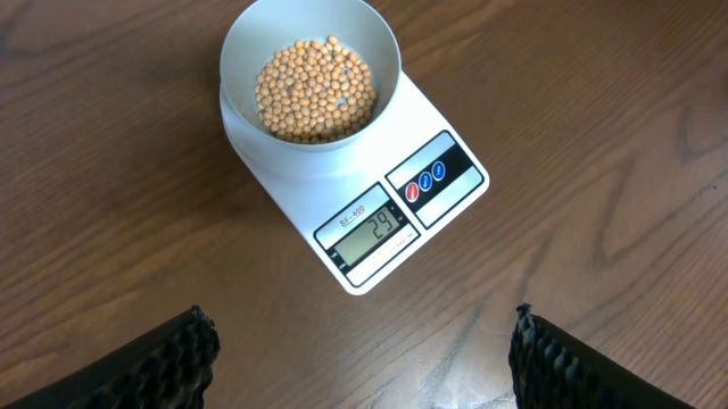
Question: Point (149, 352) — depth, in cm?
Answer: I'd say 7.1 centimetres.

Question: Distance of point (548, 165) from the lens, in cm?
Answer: It's 33.1 centimetres away.

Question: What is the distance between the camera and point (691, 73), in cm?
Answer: About 36.0 centimetres.

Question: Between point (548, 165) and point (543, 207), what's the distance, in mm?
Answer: Roughly 40 millimetres.

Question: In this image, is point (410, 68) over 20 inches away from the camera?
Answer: no

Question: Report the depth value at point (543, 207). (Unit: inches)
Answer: It's 12.7 inches away.

